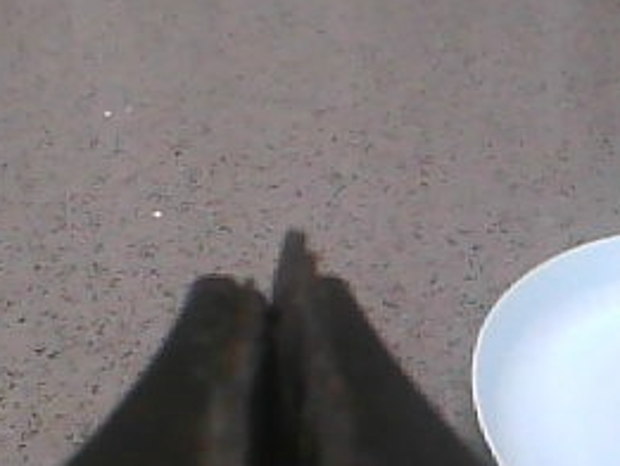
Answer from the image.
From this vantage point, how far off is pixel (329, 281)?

It's about 12.1 centimeters away.

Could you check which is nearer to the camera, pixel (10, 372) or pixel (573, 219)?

Pixel (10, 372) sits closer.

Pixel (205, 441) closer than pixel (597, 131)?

Yes

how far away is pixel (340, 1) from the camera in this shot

It's roughly 70.2 centimeters from the lens.

